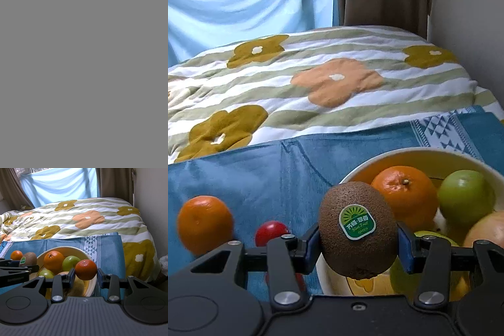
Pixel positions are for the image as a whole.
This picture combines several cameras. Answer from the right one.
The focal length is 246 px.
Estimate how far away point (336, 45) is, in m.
0.89
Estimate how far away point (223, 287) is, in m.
0.06
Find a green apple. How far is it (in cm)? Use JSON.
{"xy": [466, 195], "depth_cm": 18.8}
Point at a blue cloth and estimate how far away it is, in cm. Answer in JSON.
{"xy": [285, 168], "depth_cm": 26.8}
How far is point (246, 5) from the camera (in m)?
1.04
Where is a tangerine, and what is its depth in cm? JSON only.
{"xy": [205, 225], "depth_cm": 17.6}
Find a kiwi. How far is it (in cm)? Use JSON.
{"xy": [358, 229], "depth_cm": 12.2}
